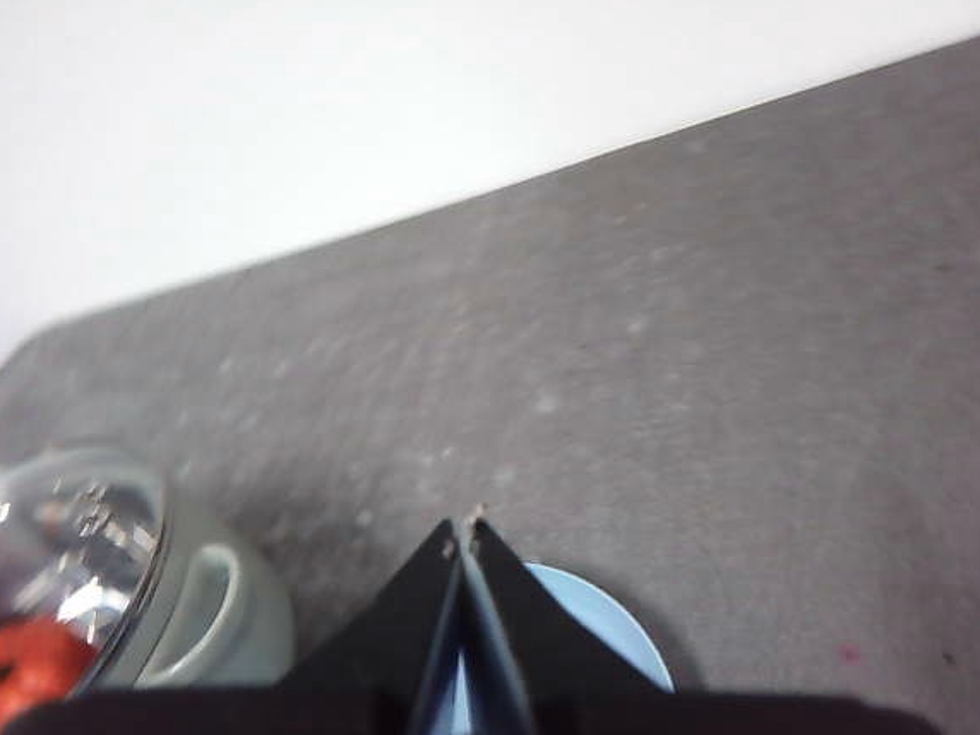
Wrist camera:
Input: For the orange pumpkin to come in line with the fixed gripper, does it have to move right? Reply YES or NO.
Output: YES
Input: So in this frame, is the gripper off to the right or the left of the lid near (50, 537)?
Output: right
